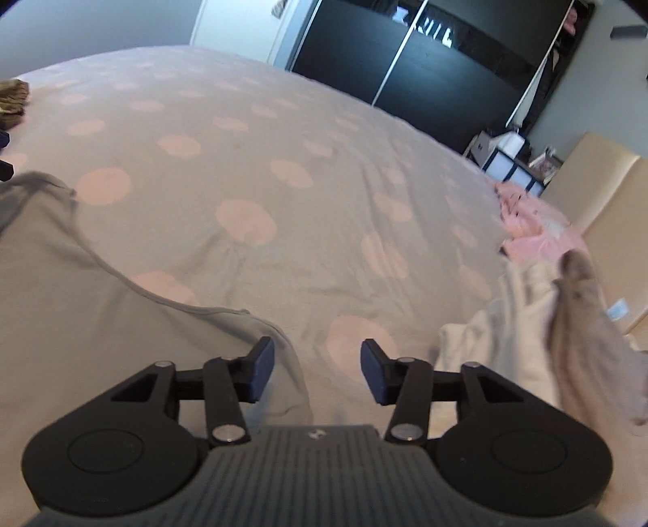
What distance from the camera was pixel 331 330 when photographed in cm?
25.5

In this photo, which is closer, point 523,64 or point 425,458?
point 425,458

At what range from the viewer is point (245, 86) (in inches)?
27.67

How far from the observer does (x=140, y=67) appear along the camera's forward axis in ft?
2.005

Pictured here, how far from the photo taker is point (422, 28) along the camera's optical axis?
145.6 centimetres

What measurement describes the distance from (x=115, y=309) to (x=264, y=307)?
0.121 m

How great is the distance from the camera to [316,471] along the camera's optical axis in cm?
4.5

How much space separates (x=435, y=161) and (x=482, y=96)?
1.369 meters

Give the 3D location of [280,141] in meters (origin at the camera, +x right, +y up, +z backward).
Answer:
(-0.067, 0.228, -0.495)

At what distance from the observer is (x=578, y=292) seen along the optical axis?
145 millimetres

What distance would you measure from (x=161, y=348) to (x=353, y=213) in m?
0.301

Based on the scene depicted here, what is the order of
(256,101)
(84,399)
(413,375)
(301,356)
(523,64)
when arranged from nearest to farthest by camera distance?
(413,375), (84,399), (301,356), (256,101), (523,64)

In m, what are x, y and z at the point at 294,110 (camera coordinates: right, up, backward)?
(-0.058, 0.391, -0.663)

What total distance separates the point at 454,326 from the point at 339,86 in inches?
82.21

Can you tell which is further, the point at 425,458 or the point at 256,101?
the point at 256,101

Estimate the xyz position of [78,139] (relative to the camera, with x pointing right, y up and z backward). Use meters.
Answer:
(-0.340, 0.188, -0.297)

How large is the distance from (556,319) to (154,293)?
11.19 inches

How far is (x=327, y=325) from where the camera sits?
25.7 cm

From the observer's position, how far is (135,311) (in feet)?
0.638

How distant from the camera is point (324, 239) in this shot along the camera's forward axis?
34.0cm

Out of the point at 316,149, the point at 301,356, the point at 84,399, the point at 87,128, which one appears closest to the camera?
the point at 84,399

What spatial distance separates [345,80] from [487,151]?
1.131m

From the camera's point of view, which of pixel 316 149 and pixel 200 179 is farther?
pixel 316 149
